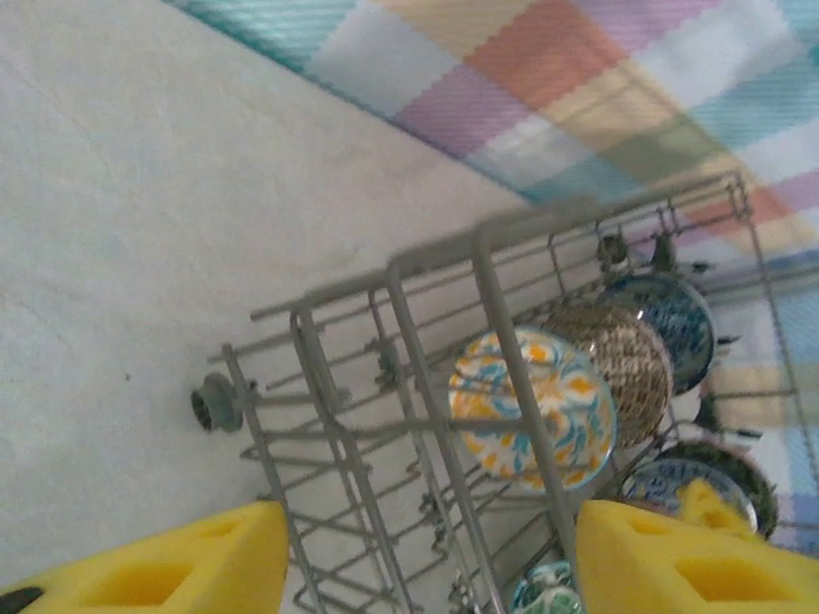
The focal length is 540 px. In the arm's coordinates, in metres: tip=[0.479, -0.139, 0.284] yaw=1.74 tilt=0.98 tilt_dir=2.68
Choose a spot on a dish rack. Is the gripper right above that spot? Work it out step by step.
Dish rack: at (414, 544)
Spot straight below the gripper: (107, 495)
Error right in the image ≈ 0.201 m
Error up in the image ≈ -0.036 m
Image right, in the arm's axes = (cos(yaw), sin(yaw)) = (cos(1.74), sin(1.74)) = (-0.168, 0.986)
Image up, in the arm's axes = (-sin(yaw), cos(yaw)) = (-0.986, -0.168)
Move = error right · image right + error up · image up = 0.201 · (-0.168, 0.986) + (-0.036) · (-0.986, -0.168) = (0.002, 0.204) m
Goal = tip + move = (0.479, -0.139) + (0.002, 0.204) = (0.481, 0.065) m
Distance to move = √(0.002² + 0.204²) = 0.204 m
Lined up (within 0.02 m)? 0.204 ≥ 0.02, so no
